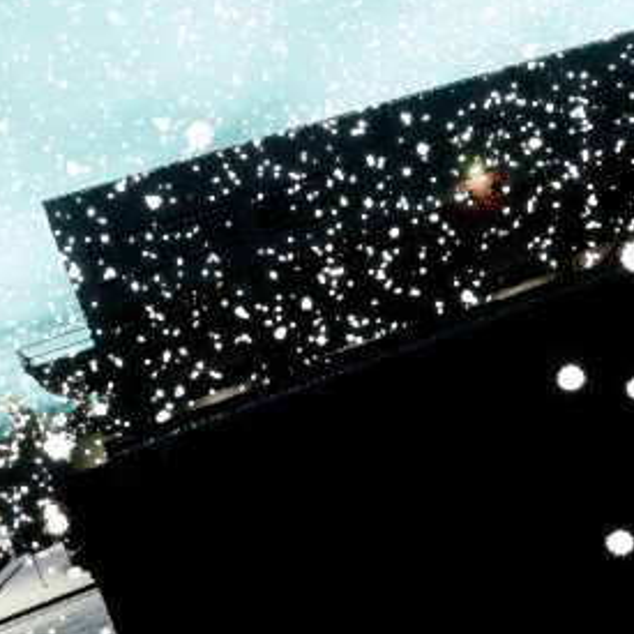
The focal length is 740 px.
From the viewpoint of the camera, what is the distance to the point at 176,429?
202 inches

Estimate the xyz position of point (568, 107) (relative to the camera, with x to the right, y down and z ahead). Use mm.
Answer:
(12858, -10379, 41346)

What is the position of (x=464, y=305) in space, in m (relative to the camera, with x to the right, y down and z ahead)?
(7.28, -0.30, 37.96)

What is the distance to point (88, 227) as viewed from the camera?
34.1 meters

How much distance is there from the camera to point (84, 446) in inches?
1566

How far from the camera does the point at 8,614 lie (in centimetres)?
2028

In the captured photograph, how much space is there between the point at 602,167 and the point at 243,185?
1910cm

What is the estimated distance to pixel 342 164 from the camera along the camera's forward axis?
123ft

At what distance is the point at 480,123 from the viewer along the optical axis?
3980cm

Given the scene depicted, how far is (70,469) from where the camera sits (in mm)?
39367

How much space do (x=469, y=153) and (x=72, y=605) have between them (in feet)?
96.1

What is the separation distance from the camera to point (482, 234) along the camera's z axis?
38558 mm

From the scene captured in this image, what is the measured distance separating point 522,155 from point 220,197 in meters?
15.7

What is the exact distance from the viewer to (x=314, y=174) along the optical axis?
122 feet

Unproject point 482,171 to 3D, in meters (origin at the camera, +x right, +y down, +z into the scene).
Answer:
(8.22, -6.91, 39.39)
